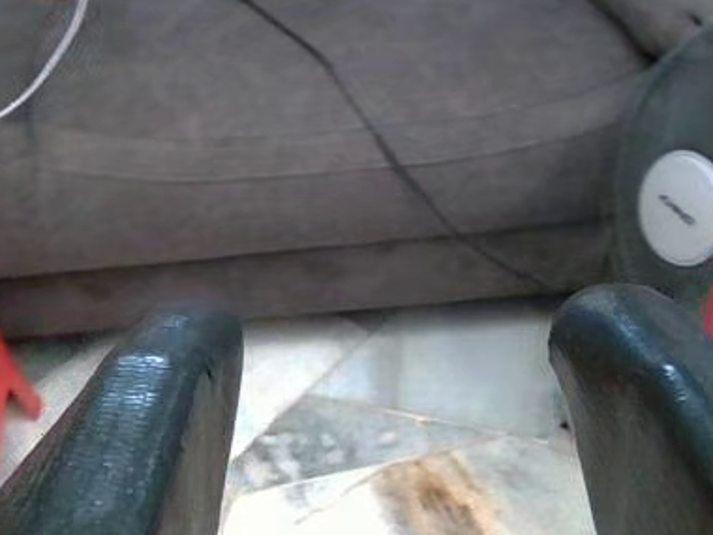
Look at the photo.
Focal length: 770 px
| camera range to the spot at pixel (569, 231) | 0.941 m. |
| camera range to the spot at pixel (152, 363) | 0.075 m. |
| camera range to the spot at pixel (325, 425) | 0.953 m. |
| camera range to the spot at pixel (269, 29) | 0.813 m. |
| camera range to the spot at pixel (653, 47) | 0.813 m. |
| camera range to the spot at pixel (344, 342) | 1.056 m. |
